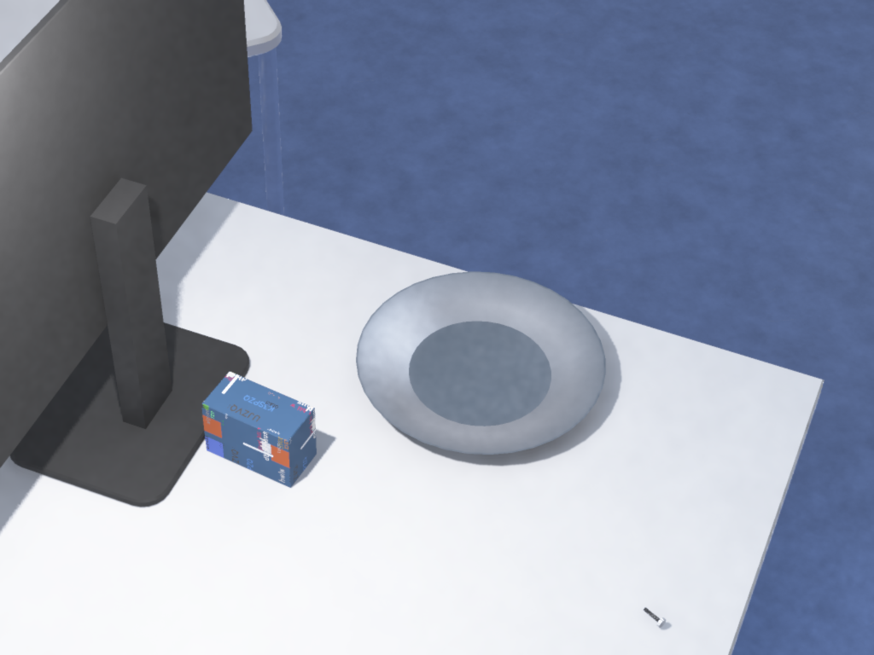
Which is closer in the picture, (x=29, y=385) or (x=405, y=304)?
(x=29, y=385)

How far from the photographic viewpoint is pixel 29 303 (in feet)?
4.61

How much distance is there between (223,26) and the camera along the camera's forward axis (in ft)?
5.30

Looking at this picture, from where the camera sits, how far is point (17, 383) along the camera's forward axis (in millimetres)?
1424

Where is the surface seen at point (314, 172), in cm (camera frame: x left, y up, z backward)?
(21.9, 27.7, -302.6)

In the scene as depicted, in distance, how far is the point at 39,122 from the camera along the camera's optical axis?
1334 millimetres

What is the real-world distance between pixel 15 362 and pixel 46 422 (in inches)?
9.84

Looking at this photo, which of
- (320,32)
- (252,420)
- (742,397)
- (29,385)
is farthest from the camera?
(320,32)

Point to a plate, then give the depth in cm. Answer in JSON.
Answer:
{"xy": [480, 362], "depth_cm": 173.0}

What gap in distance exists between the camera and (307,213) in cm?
295.0

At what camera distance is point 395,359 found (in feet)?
5.66

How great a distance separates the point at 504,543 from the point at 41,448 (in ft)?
1.49

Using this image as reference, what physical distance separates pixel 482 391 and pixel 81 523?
41.4 cm

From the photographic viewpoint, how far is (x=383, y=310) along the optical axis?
1752 millimetres

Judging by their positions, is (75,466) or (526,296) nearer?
(75,466)

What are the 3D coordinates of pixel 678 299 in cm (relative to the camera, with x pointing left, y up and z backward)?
(-40.2, 4.6, -282.7)

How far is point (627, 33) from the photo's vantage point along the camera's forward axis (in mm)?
3344

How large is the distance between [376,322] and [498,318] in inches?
5.11
